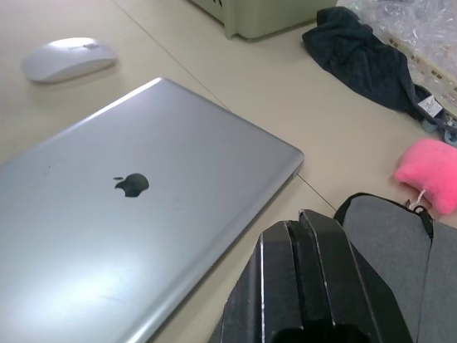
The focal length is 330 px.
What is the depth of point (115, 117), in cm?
38.4
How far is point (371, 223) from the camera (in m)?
0.324
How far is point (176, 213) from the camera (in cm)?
31.8
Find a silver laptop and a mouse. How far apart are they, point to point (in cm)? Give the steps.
Silver laptop: pixel (126, 205), depth ≈ 31.4 cm
Mouse: pixel (61, 60), depth ≈ 41.9 cm
Difference across the image ≈ 22.8 cm
Depth difference = 41.9 − 31.4 = 10.5 cm
Distance = √(difference across the image² + depth difference²) = √(22.8² + 10.5²) = 25.1 cm
